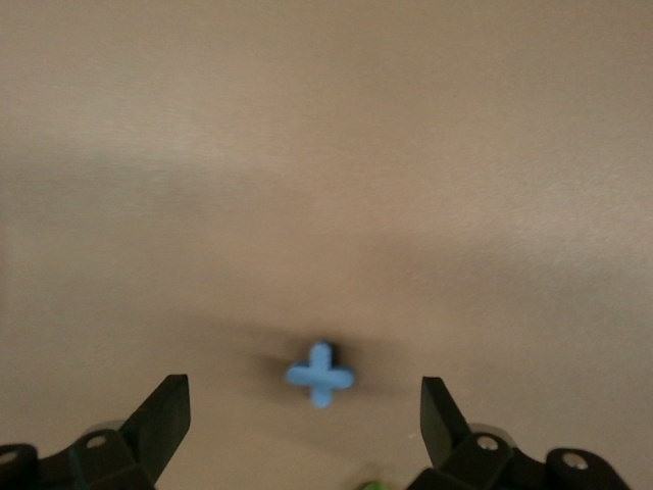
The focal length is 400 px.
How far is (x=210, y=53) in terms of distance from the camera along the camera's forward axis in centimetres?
17.5

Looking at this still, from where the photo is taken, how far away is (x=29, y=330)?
7.58 inches

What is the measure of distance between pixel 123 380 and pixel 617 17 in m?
0.275

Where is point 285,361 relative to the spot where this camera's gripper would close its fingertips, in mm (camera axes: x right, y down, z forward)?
(-11, -9, 23)

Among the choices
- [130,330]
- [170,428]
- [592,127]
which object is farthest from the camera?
[130,330]

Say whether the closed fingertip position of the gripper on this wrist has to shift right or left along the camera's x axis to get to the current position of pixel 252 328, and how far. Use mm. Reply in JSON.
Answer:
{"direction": "left", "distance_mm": 26}

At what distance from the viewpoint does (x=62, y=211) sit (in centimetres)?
18.6

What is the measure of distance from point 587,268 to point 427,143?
91 millimetres

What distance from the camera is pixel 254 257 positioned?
18.3cm

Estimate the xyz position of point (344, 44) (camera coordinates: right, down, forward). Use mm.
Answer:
(6, -89, 172)

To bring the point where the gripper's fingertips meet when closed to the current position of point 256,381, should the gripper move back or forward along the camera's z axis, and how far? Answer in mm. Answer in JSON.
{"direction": "forward", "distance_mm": 25}

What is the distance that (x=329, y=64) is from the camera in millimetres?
173

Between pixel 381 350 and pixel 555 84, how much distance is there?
0.140 metres

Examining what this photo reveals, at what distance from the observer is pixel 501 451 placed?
3.96 inches

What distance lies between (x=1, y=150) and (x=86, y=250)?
6.1 centimetres

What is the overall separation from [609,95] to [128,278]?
0.757 feet

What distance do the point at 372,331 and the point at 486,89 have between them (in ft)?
0.387

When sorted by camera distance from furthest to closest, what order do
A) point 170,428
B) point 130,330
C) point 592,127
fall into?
point 130,330, point 592,127, point 170,428

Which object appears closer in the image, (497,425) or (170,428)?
(170,428)

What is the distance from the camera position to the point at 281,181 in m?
0.179

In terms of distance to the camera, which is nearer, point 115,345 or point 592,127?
point 592,127

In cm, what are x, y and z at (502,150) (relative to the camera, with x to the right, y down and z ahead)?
(7.6, -4.3, 17.2)

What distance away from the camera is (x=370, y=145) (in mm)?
175

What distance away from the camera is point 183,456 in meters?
0.195

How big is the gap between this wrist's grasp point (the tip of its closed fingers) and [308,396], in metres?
0.025

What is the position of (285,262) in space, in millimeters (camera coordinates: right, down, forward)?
(-20, 6, 182)
